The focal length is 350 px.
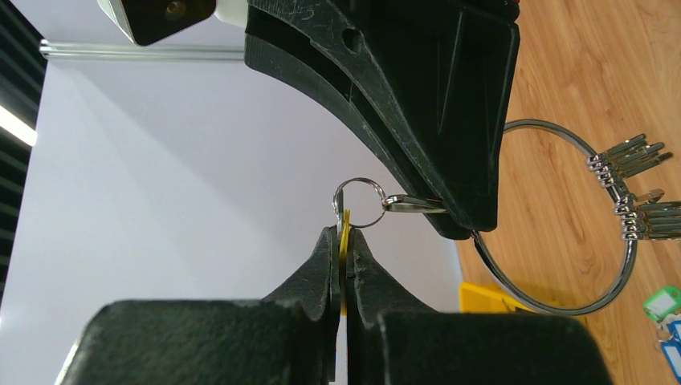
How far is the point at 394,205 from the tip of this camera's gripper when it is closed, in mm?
31

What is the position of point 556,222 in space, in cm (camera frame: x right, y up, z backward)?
(30.9, -4.0, -50.8)

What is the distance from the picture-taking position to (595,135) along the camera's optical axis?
439mm

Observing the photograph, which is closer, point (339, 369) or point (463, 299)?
point (339, 369)

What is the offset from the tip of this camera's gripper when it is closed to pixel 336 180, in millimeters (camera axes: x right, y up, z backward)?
(-25, 56, -698)

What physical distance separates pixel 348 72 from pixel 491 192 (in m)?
0.067

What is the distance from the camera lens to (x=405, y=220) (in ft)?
2.744

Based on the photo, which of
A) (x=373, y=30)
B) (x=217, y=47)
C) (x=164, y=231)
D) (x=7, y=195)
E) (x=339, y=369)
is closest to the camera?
(x=339, y=369)

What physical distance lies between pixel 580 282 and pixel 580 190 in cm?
12.7

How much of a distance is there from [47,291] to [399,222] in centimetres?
75.2

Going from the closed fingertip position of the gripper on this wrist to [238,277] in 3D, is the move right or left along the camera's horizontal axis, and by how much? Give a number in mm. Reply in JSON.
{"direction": "left", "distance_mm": 230}

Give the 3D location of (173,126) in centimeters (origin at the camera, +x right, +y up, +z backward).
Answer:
(-42.0, 16.9, -83.8)

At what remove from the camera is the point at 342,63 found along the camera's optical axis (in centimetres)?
12.6

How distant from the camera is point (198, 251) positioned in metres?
0.751

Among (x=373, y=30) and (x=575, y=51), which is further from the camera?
(x=575, y=51)

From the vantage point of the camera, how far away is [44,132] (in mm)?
793

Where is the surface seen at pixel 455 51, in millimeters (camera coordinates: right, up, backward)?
(40, 52, -126)

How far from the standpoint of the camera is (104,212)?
0.752 meters

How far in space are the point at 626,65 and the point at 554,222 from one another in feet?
0.731

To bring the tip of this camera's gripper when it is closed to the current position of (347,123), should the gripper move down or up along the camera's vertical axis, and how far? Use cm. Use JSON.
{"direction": "up", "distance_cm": 4.8}

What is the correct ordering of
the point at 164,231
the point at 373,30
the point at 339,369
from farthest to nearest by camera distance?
1. the point at 164,231
2. the point at 373,30
3. the point at 339,369

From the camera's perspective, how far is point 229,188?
80.6 cm

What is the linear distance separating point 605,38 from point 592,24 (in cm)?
3.1

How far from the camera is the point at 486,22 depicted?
0.128 meters

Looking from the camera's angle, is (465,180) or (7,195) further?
(7,195)

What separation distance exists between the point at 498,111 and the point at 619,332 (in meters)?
0.446

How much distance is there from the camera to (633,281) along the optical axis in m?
0.399
